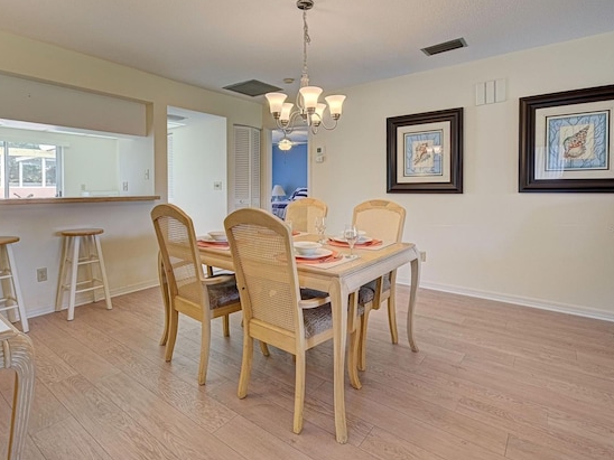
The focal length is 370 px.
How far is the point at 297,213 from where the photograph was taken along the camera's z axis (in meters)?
3.30

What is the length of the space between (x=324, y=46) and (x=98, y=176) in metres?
4.14

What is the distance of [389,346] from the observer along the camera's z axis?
258cm

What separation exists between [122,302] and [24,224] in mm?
1065

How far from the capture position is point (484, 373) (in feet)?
7.29

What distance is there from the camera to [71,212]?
328 cm

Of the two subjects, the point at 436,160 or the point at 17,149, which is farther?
the point at 17,149

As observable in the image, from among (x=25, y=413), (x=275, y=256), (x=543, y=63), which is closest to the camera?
(x=25, y=413)

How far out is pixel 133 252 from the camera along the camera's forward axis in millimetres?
3823

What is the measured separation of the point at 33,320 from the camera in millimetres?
2962

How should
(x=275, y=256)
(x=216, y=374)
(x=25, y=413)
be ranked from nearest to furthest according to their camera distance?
(x=25, y=413) < (x=275, y=256) < (x=216, y=374)

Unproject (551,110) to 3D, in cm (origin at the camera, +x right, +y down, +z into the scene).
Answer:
(208, -102, 325)

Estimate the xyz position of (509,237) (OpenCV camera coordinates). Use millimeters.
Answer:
(1890, 73, 3554)

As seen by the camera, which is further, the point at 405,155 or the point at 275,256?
the point at 405,155

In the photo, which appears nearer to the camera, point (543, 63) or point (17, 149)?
point (543, 63)

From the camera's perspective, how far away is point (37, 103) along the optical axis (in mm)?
3069

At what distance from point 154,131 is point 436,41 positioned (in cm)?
285

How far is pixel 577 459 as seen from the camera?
154 cm

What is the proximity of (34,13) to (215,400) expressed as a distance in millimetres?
2840

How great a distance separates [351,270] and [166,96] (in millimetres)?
3263

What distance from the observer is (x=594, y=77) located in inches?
122

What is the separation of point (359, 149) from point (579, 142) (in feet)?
6.77

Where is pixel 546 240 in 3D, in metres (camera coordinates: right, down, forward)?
(2.12, 0.09, 3.38)
